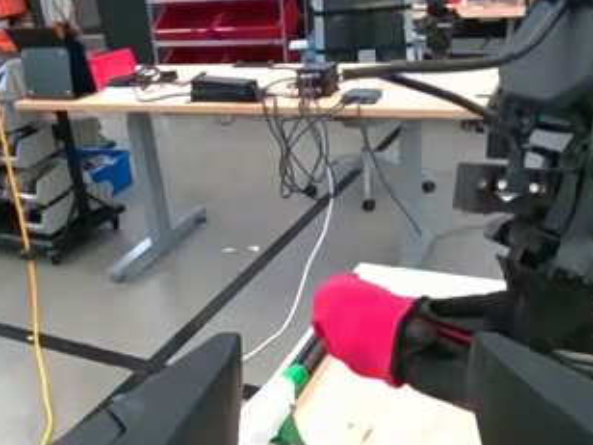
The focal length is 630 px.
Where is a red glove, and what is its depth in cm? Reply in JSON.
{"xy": [360, 316], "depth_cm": 41.9}
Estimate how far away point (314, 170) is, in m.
3.297
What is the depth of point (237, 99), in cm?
215.0
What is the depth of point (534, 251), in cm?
37.2
